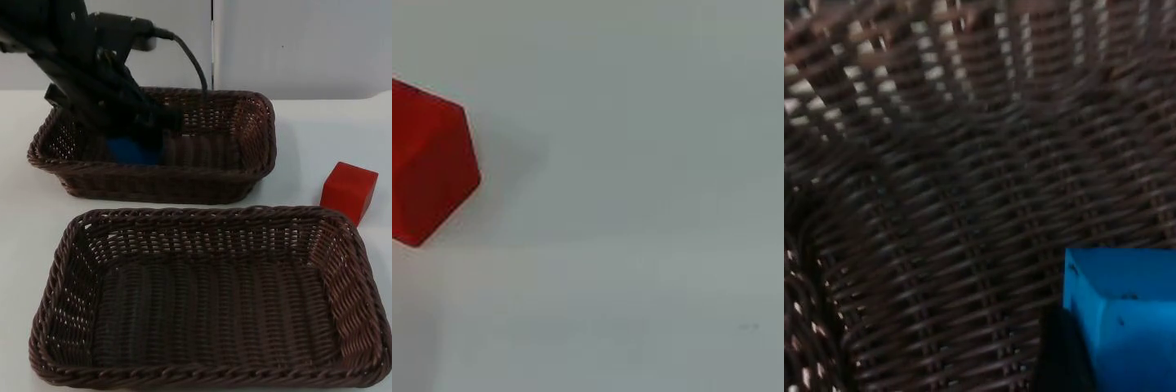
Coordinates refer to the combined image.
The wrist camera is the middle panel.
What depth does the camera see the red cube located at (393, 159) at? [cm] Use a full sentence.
The camera is separated from the red cube located at (393, 159) by 50.9 centimetres.
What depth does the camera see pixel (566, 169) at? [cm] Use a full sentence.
The camera is separated from pixel (566, 169) by 56.3 centimetres.
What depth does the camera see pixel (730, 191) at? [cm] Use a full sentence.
The camera is separated from pixel (730, 191) by 54.0 centimetres.
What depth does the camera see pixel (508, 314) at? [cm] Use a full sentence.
The camera is separated from pixel (508, 314) by 50.1 centimetres.
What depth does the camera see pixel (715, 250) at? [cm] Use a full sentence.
The camera is separated from pixel (715, 250) by 51.5 centimetres.
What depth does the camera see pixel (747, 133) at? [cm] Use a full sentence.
The camera is separated from pixel (747, 133) by 56.8 centimetres.
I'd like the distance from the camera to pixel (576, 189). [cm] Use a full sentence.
Pixel (576, 189) is at a depth of 55.2 centimetres.
